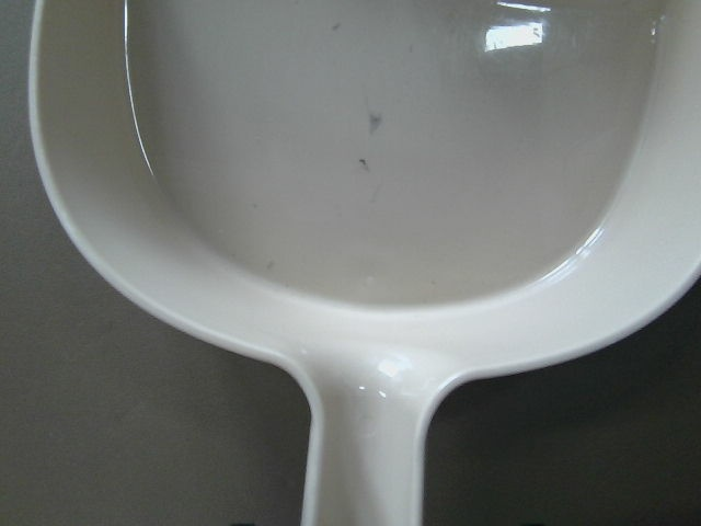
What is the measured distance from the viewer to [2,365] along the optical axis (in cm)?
19.2

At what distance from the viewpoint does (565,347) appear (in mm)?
164

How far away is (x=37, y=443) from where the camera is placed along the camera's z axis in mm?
191

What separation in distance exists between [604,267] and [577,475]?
0.080 metres

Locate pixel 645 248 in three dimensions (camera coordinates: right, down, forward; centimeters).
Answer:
(10.7, -0.6, 18.4)

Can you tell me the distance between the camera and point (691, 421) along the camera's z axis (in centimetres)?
19.6

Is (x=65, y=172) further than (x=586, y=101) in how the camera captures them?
No

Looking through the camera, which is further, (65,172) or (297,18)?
(297,18)

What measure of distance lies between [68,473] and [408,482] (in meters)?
0.134

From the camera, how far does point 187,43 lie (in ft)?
0.640

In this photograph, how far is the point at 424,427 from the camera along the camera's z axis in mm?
143

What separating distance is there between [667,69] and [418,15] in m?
0.100

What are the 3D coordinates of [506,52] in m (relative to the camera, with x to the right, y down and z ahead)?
(0.062, -0.084, 0.200)

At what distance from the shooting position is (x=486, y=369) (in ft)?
0.505

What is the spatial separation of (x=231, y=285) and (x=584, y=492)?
0.509 ft

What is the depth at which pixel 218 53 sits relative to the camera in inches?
7.70

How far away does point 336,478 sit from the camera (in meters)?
0.136

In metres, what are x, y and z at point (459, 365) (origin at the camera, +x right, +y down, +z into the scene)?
(0.033, 0.031, 0.155)

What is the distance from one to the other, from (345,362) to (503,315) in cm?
6.6

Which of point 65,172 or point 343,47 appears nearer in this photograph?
point 65,172

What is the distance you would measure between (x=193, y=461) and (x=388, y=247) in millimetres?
110
